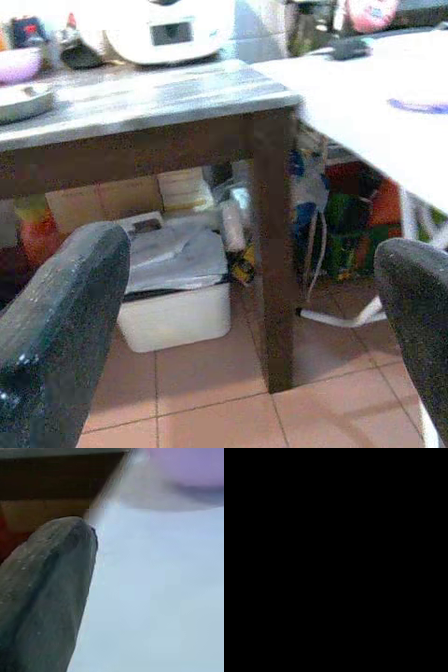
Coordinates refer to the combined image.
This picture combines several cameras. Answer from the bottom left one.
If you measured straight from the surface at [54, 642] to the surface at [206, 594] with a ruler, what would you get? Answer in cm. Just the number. 14.7
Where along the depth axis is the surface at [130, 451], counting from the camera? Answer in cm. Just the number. 49.6
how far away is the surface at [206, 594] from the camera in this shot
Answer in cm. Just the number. 21.1
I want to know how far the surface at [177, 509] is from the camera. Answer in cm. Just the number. 30.7
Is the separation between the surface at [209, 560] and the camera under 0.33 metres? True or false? true
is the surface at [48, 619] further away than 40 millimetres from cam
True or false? true
